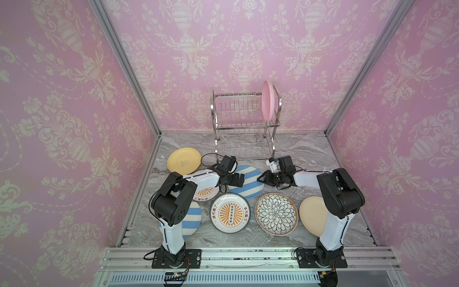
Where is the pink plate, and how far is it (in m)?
(270, 101), 0.762 m
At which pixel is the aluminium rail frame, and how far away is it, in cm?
(246, 267), 73.7 cm
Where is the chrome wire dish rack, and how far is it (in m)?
(241, 133), 1.239 m
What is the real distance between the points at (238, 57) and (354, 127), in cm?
75.5
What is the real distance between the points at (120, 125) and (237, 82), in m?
0.641
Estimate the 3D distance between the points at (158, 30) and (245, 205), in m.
0.914
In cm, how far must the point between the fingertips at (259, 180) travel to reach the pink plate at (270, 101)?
43.9
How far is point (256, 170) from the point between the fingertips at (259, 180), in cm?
6.9
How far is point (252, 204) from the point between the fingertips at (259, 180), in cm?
13.9
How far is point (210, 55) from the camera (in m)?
0.876
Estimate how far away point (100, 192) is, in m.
0.751
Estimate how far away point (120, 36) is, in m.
0.818
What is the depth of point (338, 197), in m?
0.514
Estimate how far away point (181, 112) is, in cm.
114.6
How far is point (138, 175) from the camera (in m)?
1.044
